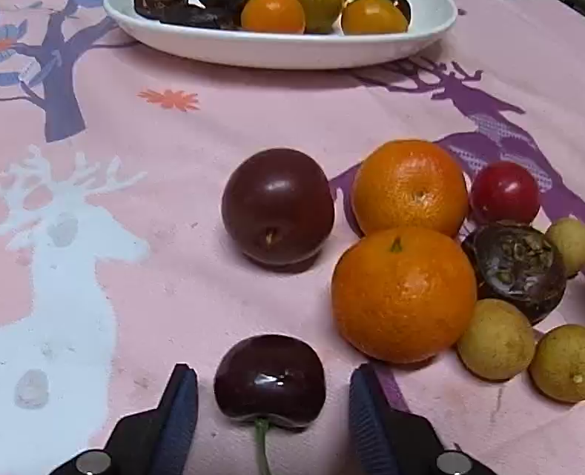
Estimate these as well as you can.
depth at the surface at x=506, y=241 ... 150 mm
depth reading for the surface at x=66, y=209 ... 173 mm
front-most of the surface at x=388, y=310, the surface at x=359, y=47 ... the surface at x=388, y=310
